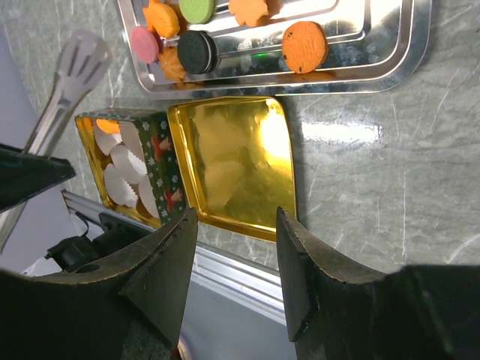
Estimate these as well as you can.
1. If I'm facing the camera, should I look to my right or left of the black cookie at (197, 52) to find the orange cookie at (304, 43)?
left
2. Should the operator aim the camera further right or left to push the silver tray at (377, 37) out of the frame sooner?
left
3. In the camera's view, should the gripper head right or left to get from the orange cookie at (304, 43) to the black cookie at (197, 52)?
left
4. In a 1x2 grid whose cells are indexed by decreasing x, which cell contains the silver tray at (377, 37), column 1 or column 0?
column 0
